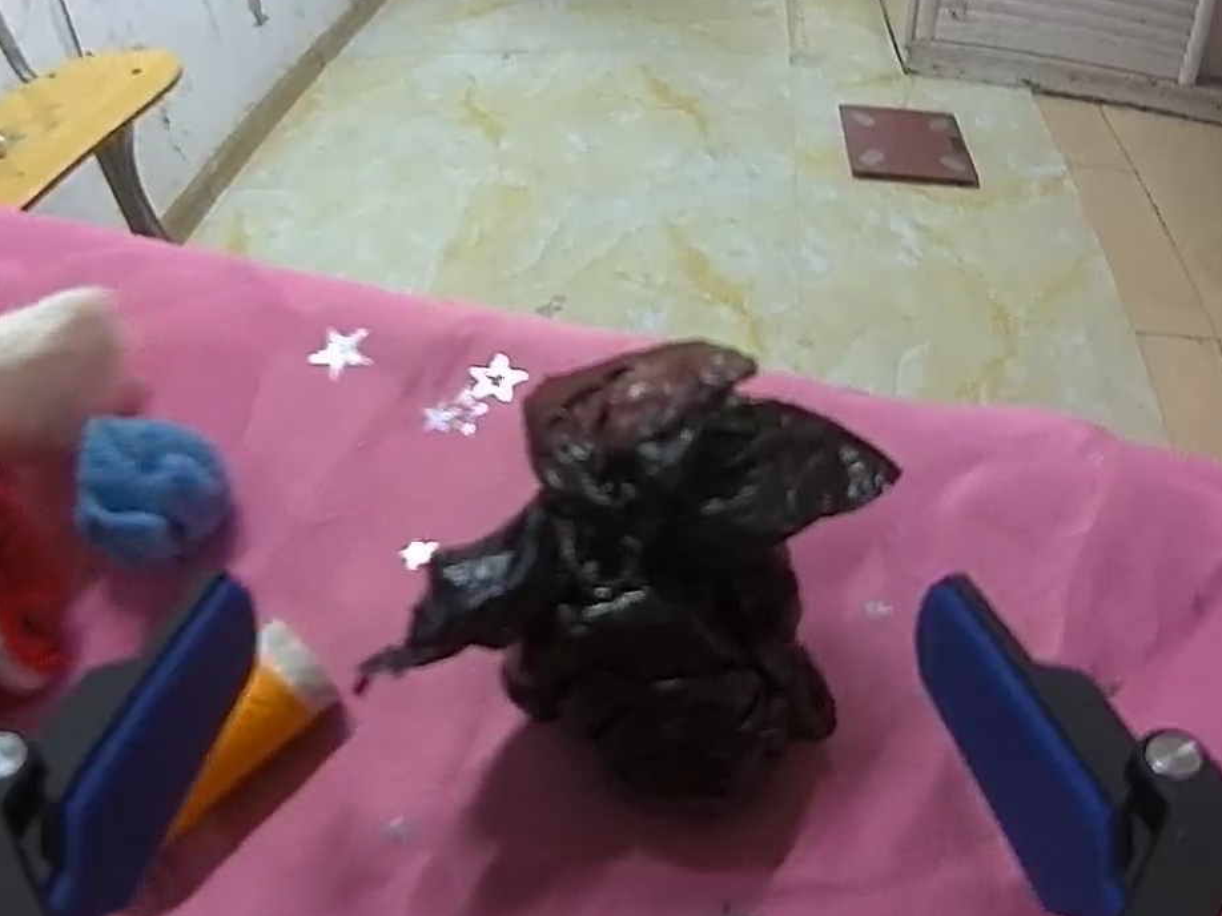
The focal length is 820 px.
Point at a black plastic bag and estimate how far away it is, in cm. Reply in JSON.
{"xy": [640, 597], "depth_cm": 10.9}
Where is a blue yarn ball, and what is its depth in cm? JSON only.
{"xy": [153, 489], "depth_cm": 13.9}
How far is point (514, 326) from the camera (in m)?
0.19
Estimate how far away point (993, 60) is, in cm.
165.2
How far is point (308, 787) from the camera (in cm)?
12.4
